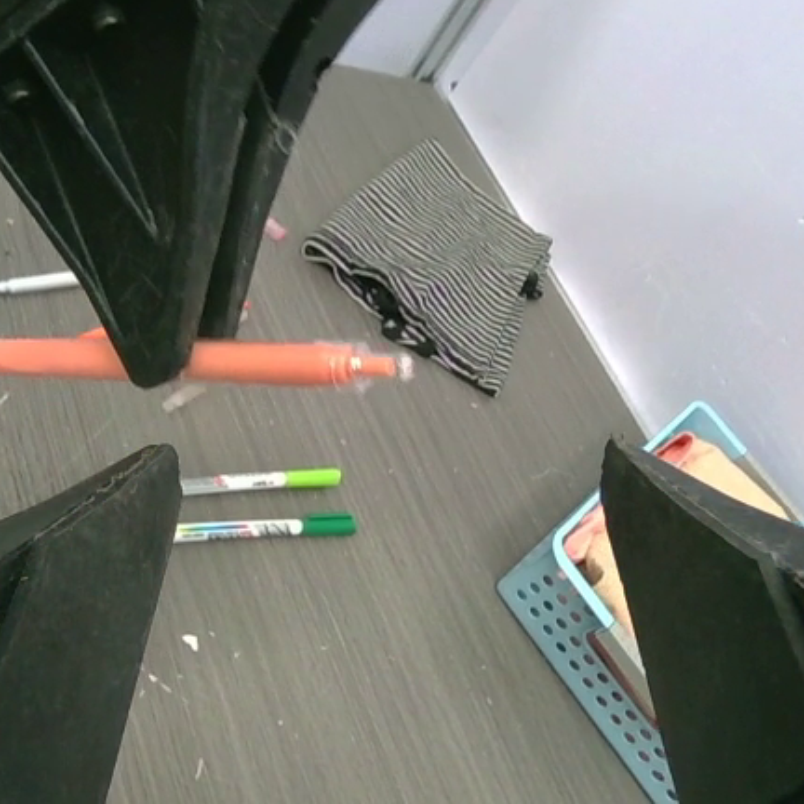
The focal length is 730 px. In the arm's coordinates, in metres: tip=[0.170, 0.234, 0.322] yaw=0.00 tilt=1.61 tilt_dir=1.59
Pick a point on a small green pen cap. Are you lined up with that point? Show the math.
Small green pen cap: pixel (332, 523)
Spot straight below the gripper: (58, 776)
Gap right in the image ≈ 0.125 m
Gap up in the image ≈ 0.162 m
Image right, in the arm's axes = (cos(yaw), sin(yaw)) = (cos(0.00), sin(0.00)) = (1.000, 0.000)
Image up, in the arm's axes = (-sin(yaw), cos(yaw)) = (0.000, 1.000)
Move = gap right · image right + gap up · image up = 0.125 · (1.000, 0.000) + 0.162 · (0.000, 1.000) = (0.125, 0.162) m
Target = tip + move = (0.170, 0.234) + (0.125, 0.162) = (0.295, 0.396) m
Distance to move = √(0.125² + 0.162²) = 0.205 m
Lined up (within 0.02 m)? 0.205 ≥ 0.02, so no
